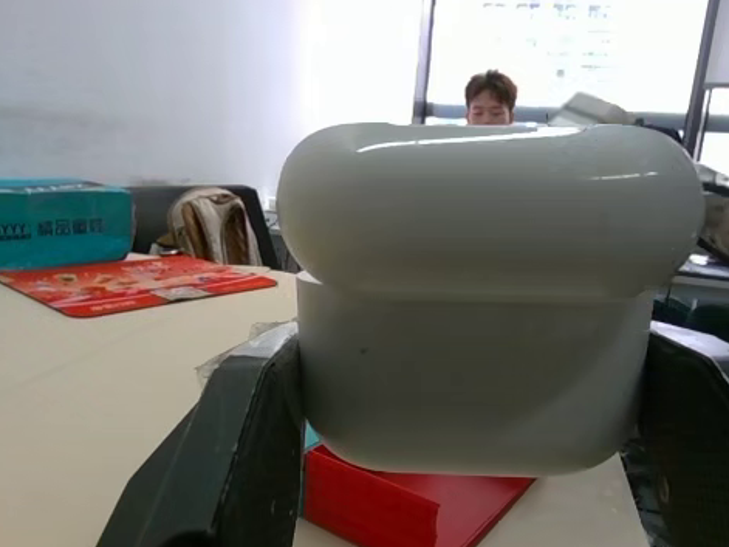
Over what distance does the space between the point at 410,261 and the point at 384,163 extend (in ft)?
0.04

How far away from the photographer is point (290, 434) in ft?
0.28

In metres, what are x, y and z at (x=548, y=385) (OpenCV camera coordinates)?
(0.026, 0.016, 0.084)

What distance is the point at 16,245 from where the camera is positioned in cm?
74.3

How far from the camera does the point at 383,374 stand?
87mm

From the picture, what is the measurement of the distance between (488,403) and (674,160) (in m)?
0.04

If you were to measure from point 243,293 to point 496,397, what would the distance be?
67.1 cm

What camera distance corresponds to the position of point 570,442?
0.277 ft

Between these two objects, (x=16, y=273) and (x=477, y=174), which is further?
(x=16, y=273)

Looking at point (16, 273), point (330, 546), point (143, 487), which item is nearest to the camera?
point (143, 487)

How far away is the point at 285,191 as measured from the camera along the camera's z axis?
7.9cm

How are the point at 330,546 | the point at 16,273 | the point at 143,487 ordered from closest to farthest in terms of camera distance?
the point at 143,487 < the point at 330,546 < the point at 16,273

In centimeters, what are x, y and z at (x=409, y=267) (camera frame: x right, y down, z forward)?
(0.6, -0.1, 7.6)

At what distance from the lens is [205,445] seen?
6.6 centimetres

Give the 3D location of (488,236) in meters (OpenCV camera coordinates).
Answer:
(0.015, -0.004, 0.073)

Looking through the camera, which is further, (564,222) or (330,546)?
(330,546)

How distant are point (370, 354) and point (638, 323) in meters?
0.04

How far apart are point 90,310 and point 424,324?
57.8 cm

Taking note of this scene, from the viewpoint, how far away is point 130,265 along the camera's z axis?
818 millimetres

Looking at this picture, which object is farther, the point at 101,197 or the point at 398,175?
the point at 101,197

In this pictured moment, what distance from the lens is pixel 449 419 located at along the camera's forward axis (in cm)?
8.7

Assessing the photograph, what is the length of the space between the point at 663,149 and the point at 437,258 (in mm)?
31

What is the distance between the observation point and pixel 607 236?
0.07 metres
